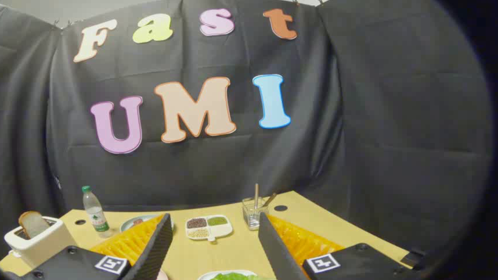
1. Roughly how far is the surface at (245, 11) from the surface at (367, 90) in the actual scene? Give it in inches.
33.2 inches.
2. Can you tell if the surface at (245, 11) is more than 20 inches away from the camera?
Yes.
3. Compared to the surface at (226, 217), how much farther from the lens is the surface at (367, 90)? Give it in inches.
4.6 inches.
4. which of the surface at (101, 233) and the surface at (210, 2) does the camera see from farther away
The surface at (210, 2).
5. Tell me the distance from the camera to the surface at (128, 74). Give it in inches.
31.4 inches.
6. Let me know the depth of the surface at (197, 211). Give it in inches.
31.8 inches.
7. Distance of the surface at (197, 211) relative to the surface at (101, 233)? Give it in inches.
17.9 inches.
